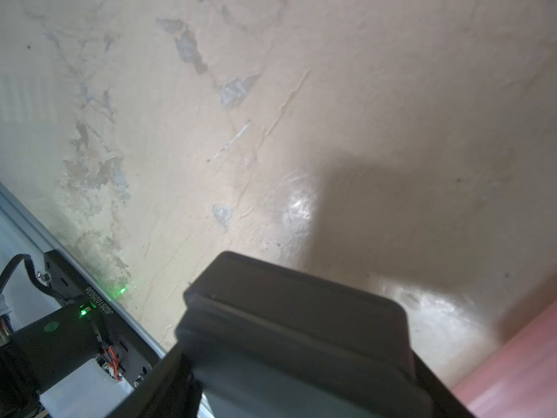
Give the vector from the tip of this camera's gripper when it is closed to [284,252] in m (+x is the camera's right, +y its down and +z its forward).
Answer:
(-0.003, -0.026, 0.044)

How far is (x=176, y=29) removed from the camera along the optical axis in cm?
13.5

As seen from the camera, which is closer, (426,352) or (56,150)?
(426,352)

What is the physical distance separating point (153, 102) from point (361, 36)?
13.4 cm

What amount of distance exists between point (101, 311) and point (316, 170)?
29.3 cm

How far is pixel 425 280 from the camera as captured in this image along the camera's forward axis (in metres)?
0.104

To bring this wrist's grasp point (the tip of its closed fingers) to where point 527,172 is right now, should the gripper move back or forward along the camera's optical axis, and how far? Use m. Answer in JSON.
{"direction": "back", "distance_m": 0.018}

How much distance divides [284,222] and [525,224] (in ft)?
0.335

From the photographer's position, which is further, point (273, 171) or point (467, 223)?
point (273, 171)

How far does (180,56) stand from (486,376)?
0.214 metres

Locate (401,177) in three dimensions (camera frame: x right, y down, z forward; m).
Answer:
(0.053, -0.013, 0.097)

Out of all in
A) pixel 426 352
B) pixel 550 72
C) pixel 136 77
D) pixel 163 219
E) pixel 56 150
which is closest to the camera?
pixel 550 72

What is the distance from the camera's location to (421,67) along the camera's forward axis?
0.085 meters

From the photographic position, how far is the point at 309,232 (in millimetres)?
127

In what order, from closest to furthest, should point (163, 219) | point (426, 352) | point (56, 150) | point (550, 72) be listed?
1. point (550, 72)
2. point (426, 352)
3. point (163, 219)
4. point (56, 150)

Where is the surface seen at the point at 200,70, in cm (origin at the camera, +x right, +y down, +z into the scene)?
(-4.3, -7.2, 13.4)

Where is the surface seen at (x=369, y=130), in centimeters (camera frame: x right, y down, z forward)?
(4.0, -3.2, 9.9)

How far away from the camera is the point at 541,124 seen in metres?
0.073

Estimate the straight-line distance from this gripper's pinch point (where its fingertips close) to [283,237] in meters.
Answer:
0.054

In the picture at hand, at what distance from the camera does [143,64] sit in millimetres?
155

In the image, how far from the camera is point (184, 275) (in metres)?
0.194

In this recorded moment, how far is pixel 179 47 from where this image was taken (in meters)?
0.137

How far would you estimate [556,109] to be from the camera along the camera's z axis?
7.0 centimetres

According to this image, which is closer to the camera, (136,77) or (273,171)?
(273,171)

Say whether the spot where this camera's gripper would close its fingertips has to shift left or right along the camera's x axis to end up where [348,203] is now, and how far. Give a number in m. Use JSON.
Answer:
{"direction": "right", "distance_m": 0.028}

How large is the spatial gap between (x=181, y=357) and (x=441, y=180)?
0.111m

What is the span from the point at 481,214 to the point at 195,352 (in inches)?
4.39
